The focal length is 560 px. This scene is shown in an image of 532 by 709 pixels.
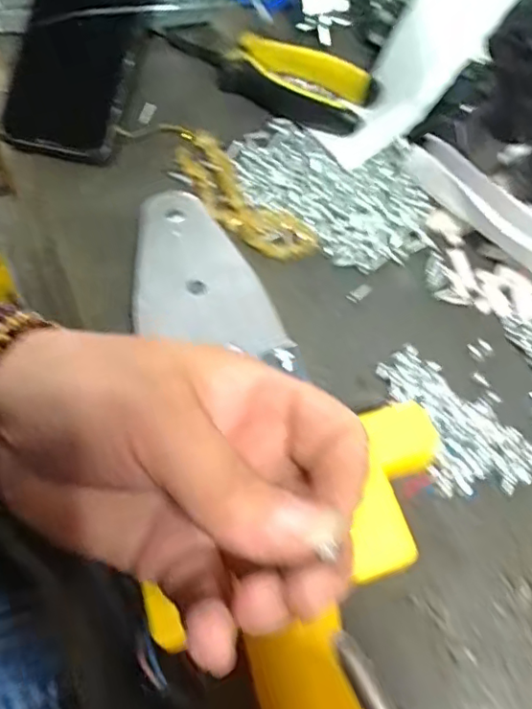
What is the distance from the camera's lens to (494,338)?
299 mm

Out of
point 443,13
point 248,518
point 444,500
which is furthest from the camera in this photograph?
point 443,13

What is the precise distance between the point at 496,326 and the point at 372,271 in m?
0.074

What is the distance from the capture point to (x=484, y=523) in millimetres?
255

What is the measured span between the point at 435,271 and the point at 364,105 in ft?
0.409

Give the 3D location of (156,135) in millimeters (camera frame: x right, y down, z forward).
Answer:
(-68, -137, 344)

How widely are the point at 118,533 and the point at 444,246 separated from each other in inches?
9.34

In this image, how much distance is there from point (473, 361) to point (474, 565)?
102 mm

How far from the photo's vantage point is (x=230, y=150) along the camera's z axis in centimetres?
34.2

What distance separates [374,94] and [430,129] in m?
0.049

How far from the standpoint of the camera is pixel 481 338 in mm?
298

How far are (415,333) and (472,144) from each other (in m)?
0.130

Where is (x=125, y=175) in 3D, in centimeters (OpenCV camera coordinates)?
(-8.6, -10.9, 33.7)

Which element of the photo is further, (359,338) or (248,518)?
(359,338)

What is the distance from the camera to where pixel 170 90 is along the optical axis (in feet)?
1.233

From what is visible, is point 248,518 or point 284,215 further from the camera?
point 284,215

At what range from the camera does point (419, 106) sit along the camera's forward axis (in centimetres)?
32.8

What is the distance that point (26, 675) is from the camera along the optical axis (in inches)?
6.44

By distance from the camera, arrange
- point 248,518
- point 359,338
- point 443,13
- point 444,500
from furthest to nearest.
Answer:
point 443,13, point 359,338, point 444,500, point 248,518

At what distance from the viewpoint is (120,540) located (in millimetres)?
181

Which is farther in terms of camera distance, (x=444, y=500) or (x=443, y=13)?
(x=443, y=13)

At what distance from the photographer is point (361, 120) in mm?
341

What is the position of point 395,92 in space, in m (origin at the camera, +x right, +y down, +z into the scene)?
(0.082, -0.165, 0.341)
